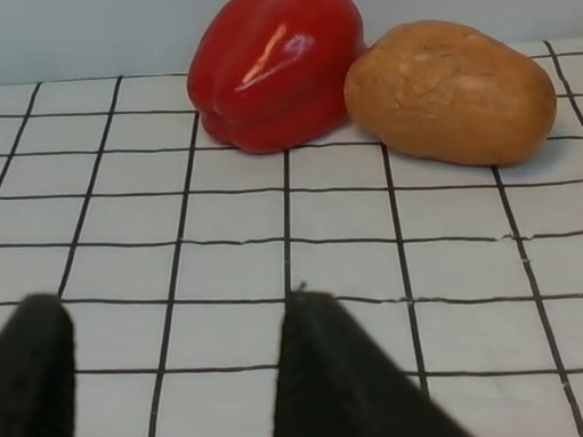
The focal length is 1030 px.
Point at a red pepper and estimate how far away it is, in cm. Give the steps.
Pixel: (278, 49)
Edges: (200, 44), (343, 79)
Span in the image = √((343 − 200)² + (79 − 44)²) = 147 px
Actual span ≈ 7.0 cm
Distance from the camera = focal length × actual span / span in the image = 1030 × 7.0 / 147 = 49.0 cm
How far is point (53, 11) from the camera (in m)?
0.584
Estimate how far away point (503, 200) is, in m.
0.447
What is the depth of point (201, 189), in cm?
47.9
